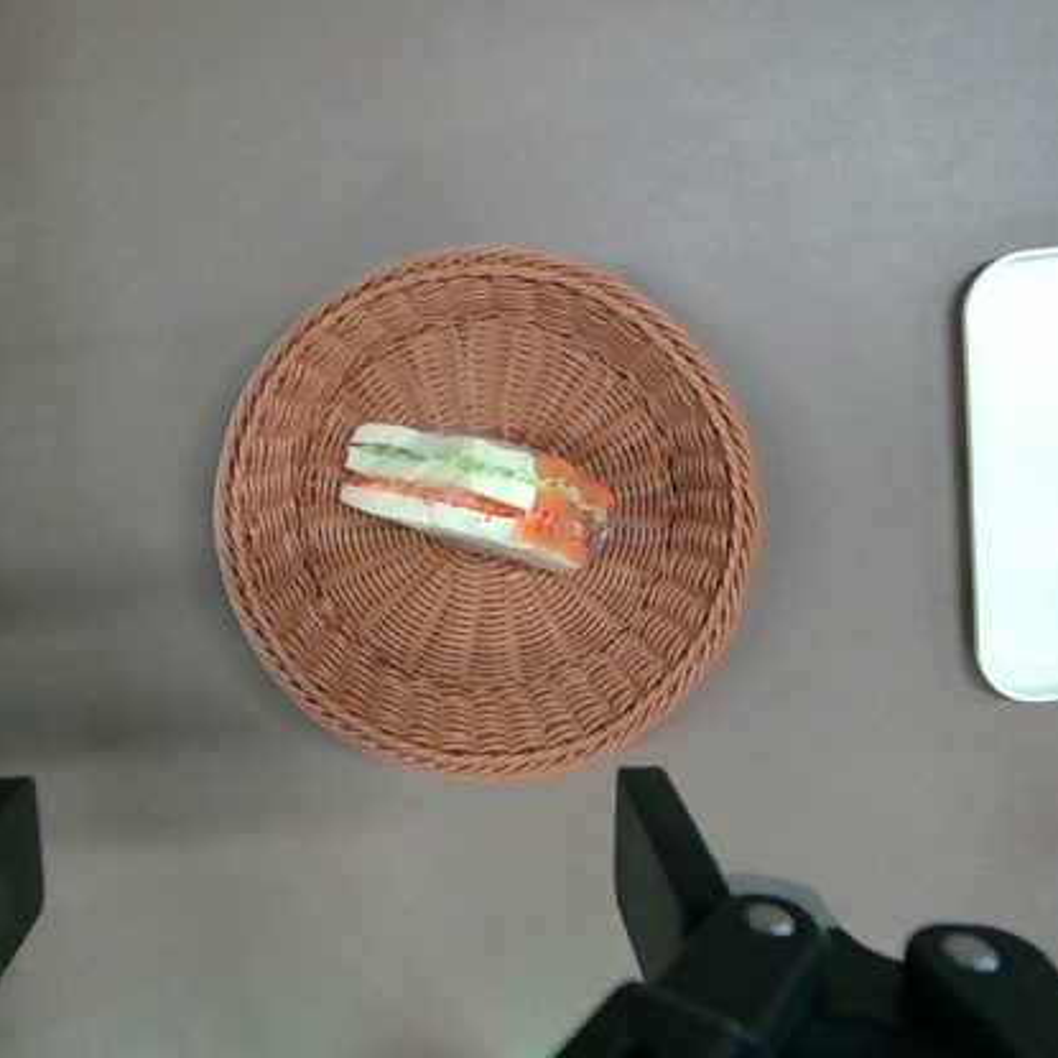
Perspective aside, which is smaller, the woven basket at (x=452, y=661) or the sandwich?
the sandwich
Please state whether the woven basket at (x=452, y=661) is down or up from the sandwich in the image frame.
down
